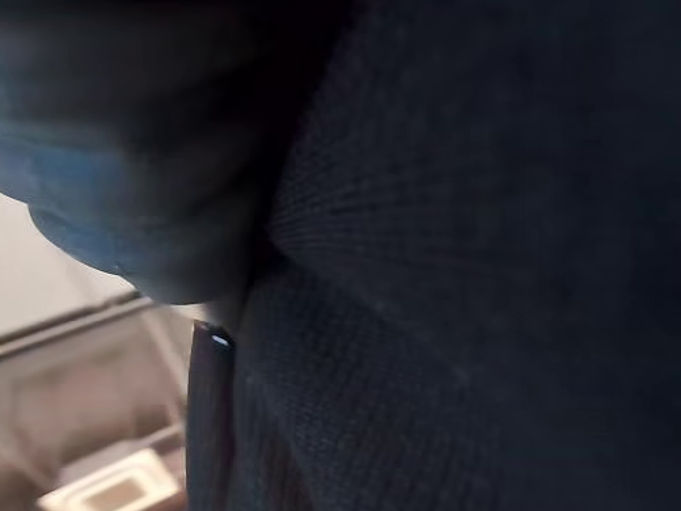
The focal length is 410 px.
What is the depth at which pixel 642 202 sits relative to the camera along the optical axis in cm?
3.6

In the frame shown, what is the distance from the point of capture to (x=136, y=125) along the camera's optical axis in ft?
0.189

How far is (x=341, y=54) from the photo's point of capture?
0.179 ft

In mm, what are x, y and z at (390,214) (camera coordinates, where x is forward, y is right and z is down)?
(50, 6, -5)

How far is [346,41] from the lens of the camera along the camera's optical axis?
0.177 feet

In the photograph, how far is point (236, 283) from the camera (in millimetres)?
77

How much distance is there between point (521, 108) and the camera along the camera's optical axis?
0.041 m

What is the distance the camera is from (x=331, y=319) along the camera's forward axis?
6.1 cm

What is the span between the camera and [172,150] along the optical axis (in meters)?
0.061

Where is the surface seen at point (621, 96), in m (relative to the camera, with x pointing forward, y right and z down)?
(0.037, 0.023, -0.013)

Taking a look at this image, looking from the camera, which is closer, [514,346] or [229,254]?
[514,346]

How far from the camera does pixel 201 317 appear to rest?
8.1cm

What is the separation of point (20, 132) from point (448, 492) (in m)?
0.073

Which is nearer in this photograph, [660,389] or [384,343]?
[660,389]

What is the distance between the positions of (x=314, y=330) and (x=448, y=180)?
0.096 feet

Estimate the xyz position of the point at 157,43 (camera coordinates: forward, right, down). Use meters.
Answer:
(0.053, -0.023, -0.026)

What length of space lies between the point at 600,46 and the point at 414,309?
1.16 inches

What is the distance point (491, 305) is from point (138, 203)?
0.052m

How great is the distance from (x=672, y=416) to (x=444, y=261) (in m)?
0.023
